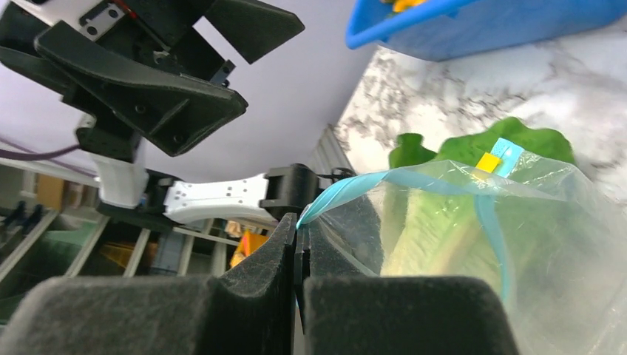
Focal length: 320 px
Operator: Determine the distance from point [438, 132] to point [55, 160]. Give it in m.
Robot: 0.764 meters.
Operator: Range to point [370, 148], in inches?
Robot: 21.8 inches.
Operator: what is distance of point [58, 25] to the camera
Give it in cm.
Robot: 18.1 centimeters.
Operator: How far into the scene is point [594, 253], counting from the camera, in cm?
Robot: 20.4 centimeters.
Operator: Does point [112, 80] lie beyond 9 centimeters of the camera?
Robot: Yes.
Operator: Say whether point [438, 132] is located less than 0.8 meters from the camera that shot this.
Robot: Yes.
